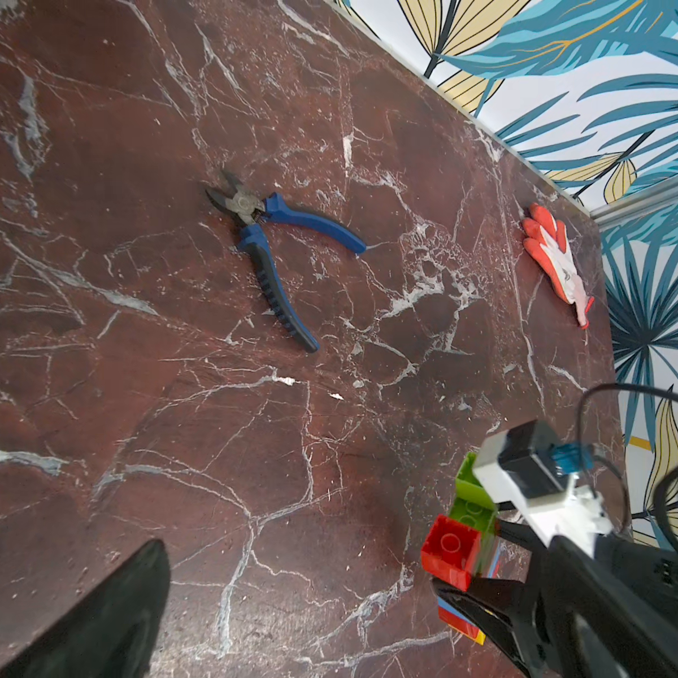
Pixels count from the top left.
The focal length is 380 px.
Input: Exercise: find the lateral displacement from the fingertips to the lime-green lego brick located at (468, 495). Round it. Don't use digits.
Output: Nine centimetres right.
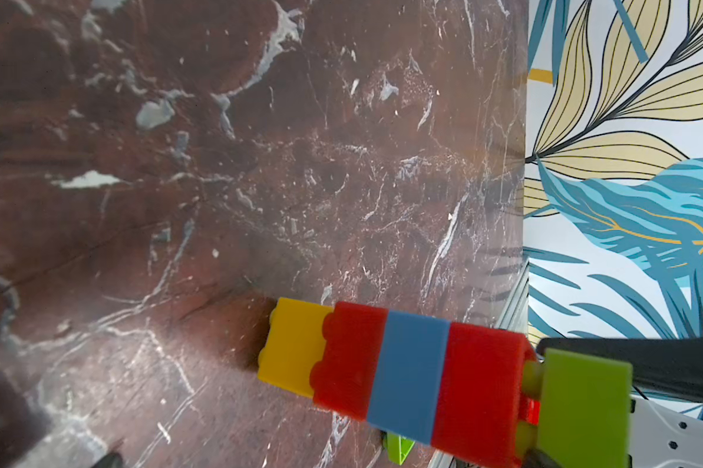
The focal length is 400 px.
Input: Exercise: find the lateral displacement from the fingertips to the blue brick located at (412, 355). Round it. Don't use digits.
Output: Three centimetres right.
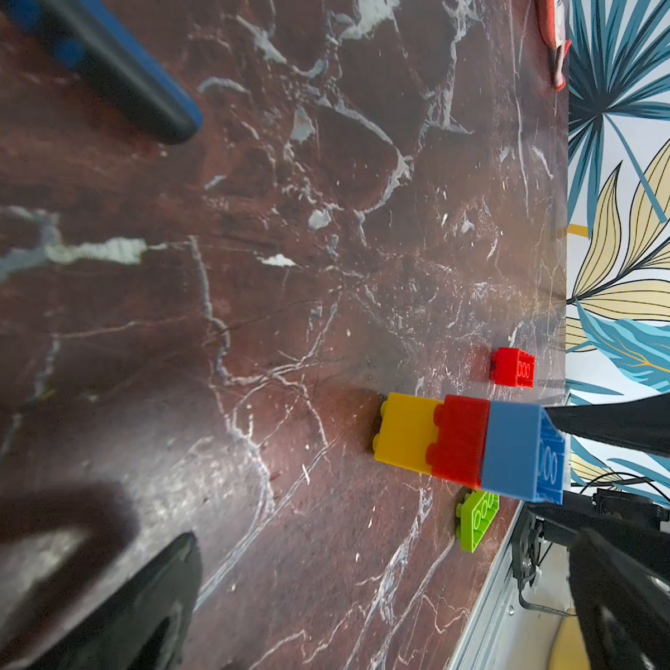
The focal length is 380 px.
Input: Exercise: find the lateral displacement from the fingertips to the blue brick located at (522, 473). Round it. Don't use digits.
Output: Five centimetres right.
